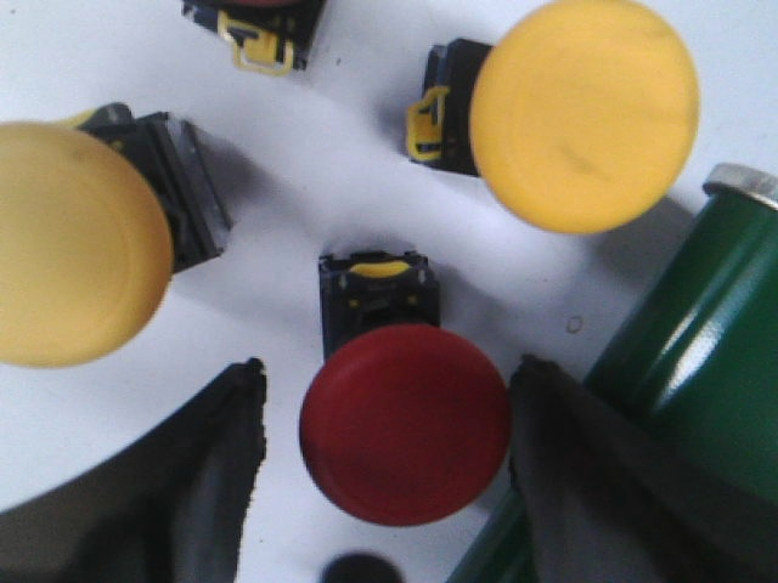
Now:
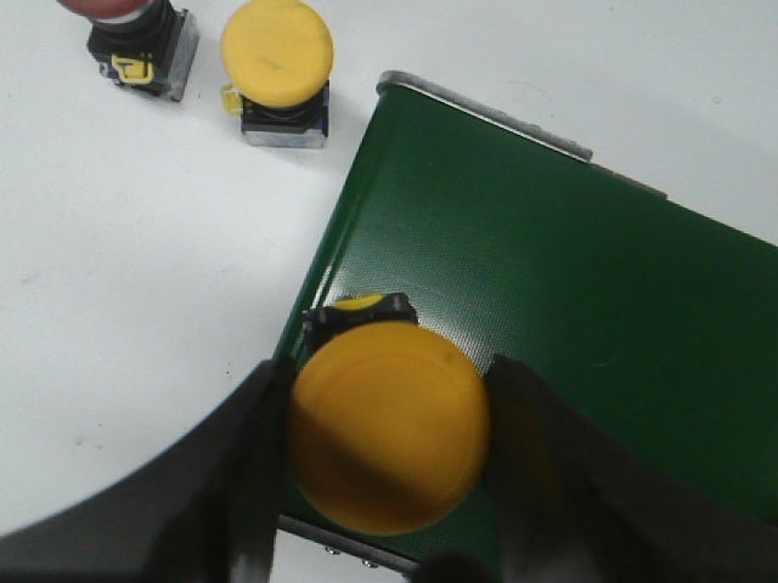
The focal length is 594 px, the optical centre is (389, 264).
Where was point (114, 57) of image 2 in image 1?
[225, 16]
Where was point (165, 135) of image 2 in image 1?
[276, 123]
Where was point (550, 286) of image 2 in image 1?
out of view
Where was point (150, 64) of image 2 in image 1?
[288, 44]
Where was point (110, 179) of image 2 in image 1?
hidden
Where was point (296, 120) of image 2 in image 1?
hidden
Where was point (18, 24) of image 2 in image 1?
out of view
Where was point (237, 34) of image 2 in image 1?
[522, 84]
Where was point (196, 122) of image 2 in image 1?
[327, 106]
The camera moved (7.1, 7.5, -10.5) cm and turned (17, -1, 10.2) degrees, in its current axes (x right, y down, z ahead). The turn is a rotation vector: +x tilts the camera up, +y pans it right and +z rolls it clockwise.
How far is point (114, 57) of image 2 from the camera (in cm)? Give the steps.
In image 1: (225, 16)
Lens distortion: small
Corrected for the turn = (225, 16) rotated by (-17, 1, -10.2) degrees = (223, 234)
Disparity in y = 234 − 57 = 177 px
Pixels from centre = 234 − 264 = -30 px
Depth = (focal length × move down − pixels from centre × move ahead) ÷ disparity = (594 × 7.5 − (-30) × (-10.5)) ÷ 177 = (4455 − 315) ÷ 177 = 4140 ÷ 177 = 23.4 cm
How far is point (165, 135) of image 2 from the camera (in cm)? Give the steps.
In image 1: (276, 123)
Lens distortion: small
Corrected for the turn = (276, 123) rotated by (-17, 1, -10.2) degrees = (282, 322)
Disparity in y = 322 − 135 = 187 px
Pixels from centre = 322 − 264 = 58 px
Depth = (focal length × move down − pixels from centre × move ahead) ÷ disparity = (594 × 7.5 − 58 × (-10.5)) ÷ 187 = (4455 − (-609)) ÷ 187 = 5064 ÷ 187 = 27.1 cm
